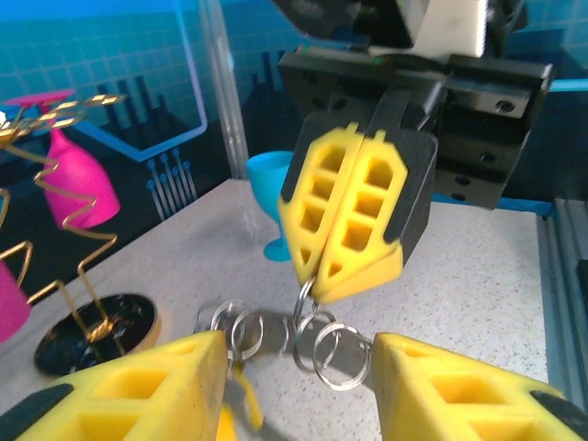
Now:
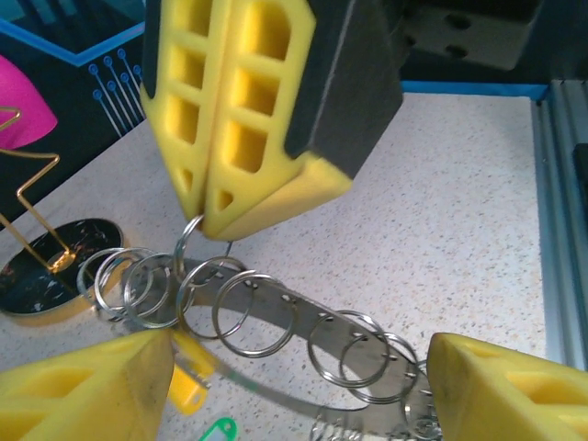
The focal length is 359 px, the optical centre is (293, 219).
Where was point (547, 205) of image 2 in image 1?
[552, 316]
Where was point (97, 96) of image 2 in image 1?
[150, 186]
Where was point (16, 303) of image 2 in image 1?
[53, 366]
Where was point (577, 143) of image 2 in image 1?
[580, 259]
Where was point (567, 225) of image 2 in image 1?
[573, 338]
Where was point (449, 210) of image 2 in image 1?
[459, 314]
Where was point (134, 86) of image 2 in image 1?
[182, 178]
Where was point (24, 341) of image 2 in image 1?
hidden
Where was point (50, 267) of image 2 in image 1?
[89, 335]
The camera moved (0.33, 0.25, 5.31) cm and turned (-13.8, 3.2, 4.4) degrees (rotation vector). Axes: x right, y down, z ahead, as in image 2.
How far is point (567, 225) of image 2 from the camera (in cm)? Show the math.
In image 1: (573, 338)
Lens distortion: small
With the camera's turn undone = (573, 338) rotated by (13.8, -3.2, -4.4) degrees = (536, 226)
Parallax in x = 536 - 567 = -31 px
Pixels from centre = 536 - 293 = 243 px
Depth = (focal length × move right - pixels from centre × move ahead) / parallax = (359 × 0.33 - 243 × 5.31) / (-31) = (118.47 - 1290.33) / (-31) = -1171.86 / (-31) = 37.8 cm
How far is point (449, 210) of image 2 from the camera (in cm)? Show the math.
In image 1: (459, 314)
Lens distortion: small
With the camera's turn undone = (459, 314) rotated by (13.8, -3.2, -4.4) degrees = (434, 213)
Parallax in x = 434 - 449 = -15 px
Pixels from centre = 434 - 293 = 141 px
Depth = (focal length × move right - pixels from centre × move ahead) / parallax = (359 × 0.33 - 141 × 5.31) / (-15) = (118.47 - 748.71) / (-15) = -630.24 / (-15) = 42.0 cm
